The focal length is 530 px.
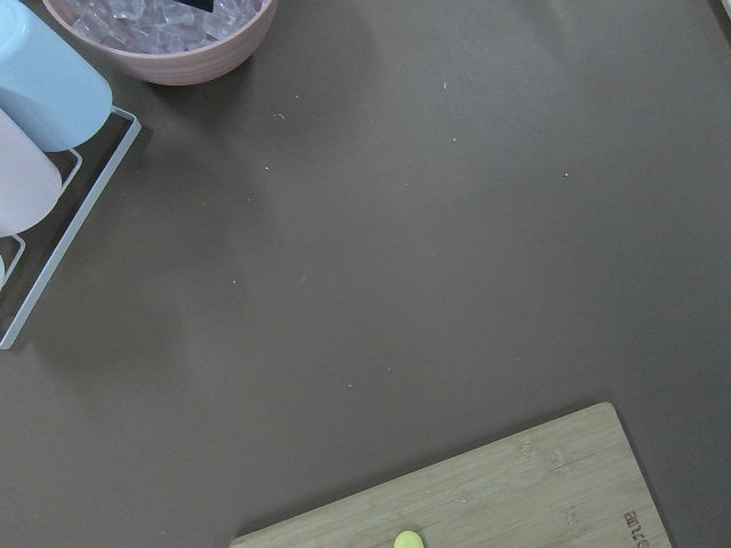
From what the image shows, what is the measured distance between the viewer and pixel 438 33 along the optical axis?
54.7cm

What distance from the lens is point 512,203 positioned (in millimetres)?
505

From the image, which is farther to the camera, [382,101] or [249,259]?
[382,101]

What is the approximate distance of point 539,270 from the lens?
0.490 m

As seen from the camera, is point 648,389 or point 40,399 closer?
point 40,399

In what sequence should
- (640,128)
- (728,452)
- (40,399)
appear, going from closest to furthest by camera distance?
(40,399), (728,452), (640,128)

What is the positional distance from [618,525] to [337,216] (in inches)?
13.77

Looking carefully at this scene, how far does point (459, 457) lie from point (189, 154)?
35.7 centimetres

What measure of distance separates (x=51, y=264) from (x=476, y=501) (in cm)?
40.1

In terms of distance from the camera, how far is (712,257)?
0.508m

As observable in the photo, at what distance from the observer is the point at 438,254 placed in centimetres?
48.6

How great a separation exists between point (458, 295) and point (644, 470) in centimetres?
21.6

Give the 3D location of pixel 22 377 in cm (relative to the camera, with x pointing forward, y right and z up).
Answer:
(43.0, -27.9, -8.1)

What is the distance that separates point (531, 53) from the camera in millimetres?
550

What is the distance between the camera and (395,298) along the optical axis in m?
0.472

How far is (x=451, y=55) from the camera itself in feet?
1.776

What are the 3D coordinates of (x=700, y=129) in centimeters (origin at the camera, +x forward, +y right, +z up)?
(54.4, 34.4, 15.2)

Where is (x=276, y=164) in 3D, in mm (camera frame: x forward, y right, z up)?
(495, -83, 105)

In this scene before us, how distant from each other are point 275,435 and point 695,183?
468 millimetres

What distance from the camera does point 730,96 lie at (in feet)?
1.828

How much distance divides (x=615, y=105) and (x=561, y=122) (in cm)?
6.4

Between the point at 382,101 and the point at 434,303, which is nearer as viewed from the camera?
the point at 434,303

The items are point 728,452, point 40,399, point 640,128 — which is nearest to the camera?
point 40,399
